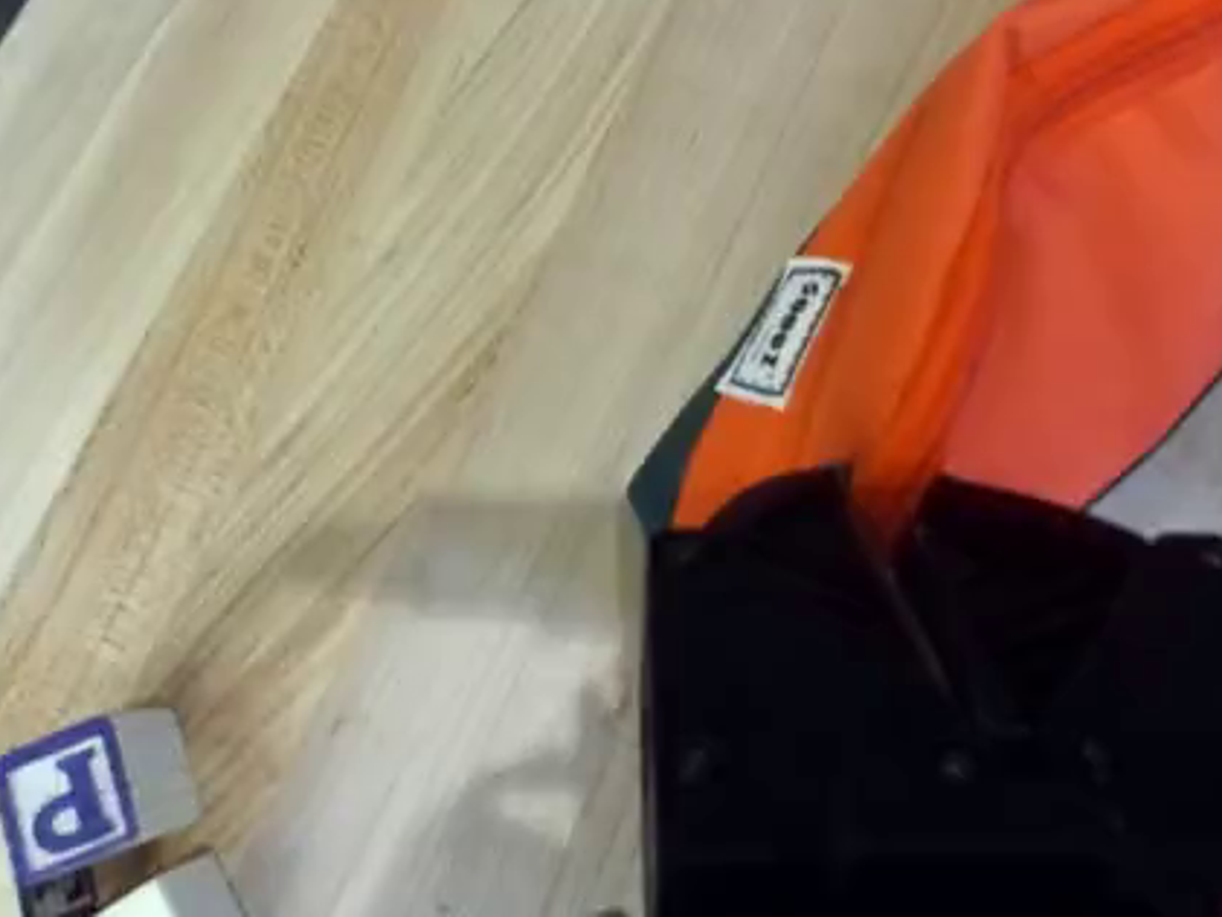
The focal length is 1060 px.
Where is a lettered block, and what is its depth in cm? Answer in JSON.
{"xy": [94, 787], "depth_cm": 23.5}
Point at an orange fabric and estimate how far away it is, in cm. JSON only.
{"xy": [1107, 192], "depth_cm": 21.4}
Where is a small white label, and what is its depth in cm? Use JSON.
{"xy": [764, 367], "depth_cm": 18.5}
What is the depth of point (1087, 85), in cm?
21.5
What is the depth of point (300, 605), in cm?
27.2
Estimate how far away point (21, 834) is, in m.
0.233
